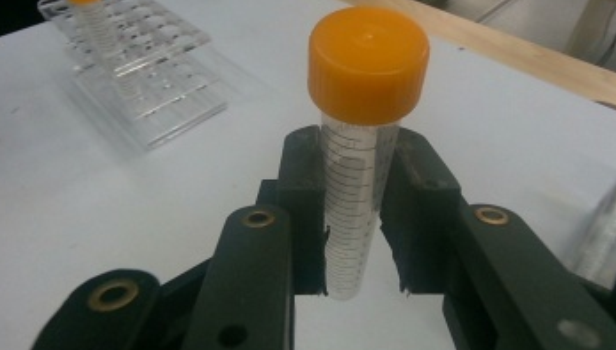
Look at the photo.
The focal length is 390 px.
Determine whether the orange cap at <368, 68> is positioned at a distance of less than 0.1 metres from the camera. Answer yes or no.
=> yes
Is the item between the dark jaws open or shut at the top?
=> Shut
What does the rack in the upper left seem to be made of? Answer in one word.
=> Plastic
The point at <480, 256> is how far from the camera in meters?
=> 0.06 metres
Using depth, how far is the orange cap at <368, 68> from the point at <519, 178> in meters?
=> 0.27 metres
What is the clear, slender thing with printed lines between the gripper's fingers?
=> A plastic test tube
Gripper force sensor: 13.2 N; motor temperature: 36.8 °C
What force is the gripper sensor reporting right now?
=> 13.2 N
